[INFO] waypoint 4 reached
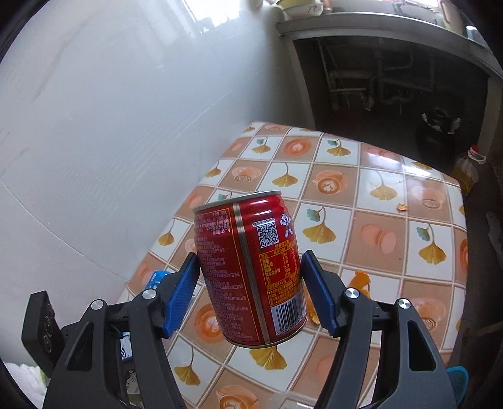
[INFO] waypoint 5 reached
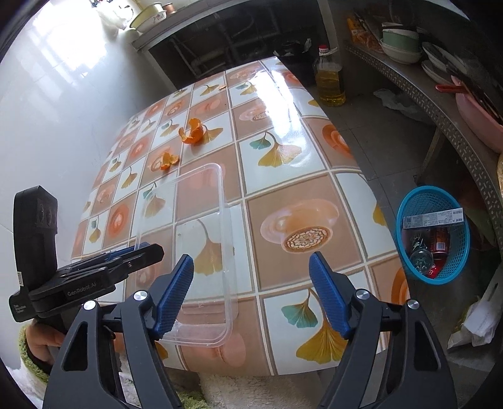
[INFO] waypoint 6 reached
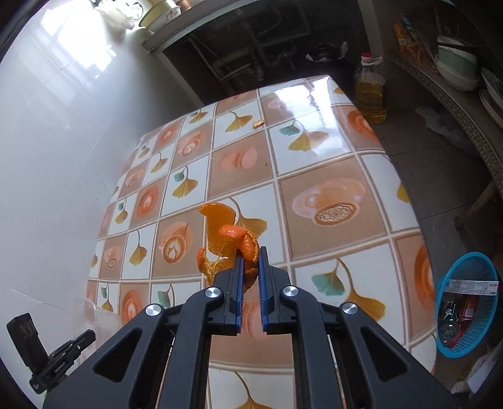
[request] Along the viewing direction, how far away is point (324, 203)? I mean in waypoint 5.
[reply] 6.8 inches.
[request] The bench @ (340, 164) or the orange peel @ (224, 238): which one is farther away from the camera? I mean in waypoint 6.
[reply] The bench.
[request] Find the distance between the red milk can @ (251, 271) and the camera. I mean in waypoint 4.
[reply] 3.7 inches.
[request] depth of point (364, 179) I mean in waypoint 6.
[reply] 6.7 inches.
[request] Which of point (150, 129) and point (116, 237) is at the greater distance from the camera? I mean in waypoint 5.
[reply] Point (150, 129).
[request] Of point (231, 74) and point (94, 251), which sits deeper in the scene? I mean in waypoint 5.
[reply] Point (231, 74).
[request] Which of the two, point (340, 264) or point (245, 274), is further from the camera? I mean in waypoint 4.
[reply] Point (340, 264).
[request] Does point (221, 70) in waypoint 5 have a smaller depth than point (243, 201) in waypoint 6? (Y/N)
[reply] N.
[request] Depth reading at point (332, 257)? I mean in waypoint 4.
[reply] 10.1 inches.
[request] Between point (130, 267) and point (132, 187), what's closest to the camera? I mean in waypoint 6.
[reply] Point (130, 267).
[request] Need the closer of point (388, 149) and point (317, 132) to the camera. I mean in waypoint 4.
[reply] Point (317, 132).
